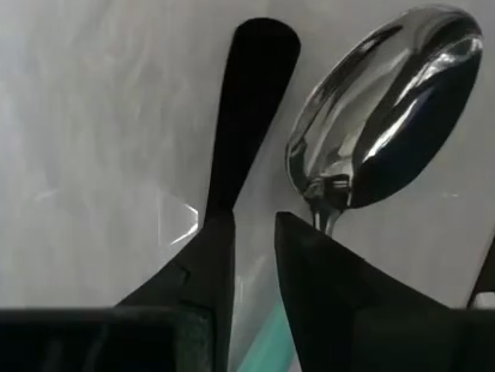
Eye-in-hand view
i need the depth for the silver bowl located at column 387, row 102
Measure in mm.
89 mm.
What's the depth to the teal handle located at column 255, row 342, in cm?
13.5 cm.
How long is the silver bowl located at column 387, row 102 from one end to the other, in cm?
5.6 cm.
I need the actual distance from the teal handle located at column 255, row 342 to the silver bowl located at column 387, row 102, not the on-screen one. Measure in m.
0.093 m.
